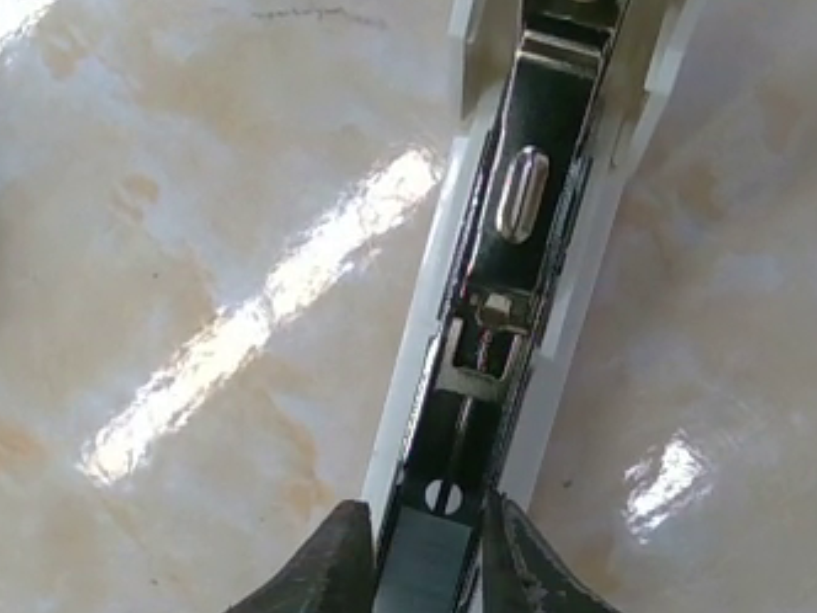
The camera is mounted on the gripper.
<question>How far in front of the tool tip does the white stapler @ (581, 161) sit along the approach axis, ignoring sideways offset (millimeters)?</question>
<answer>Still 32 mm.</answer>
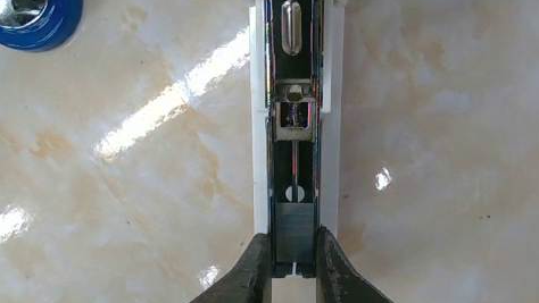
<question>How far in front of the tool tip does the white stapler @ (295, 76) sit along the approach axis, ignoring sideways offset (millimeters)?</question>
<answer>Still 25 mm.</answer>
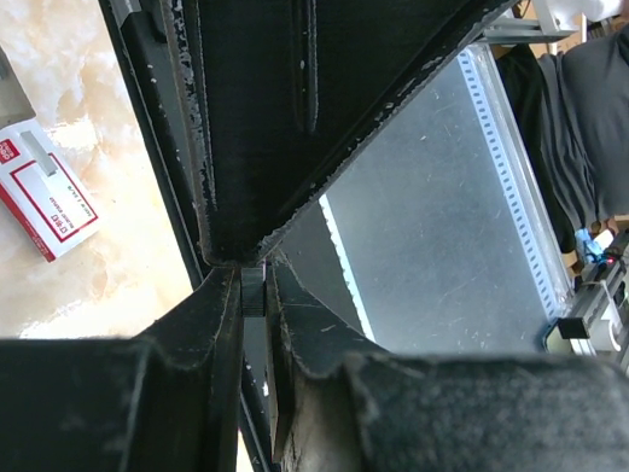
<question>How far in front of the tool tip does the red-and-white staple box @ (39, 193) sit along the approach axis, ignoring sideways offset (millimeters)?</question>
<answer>Still 72 mm.</answer>
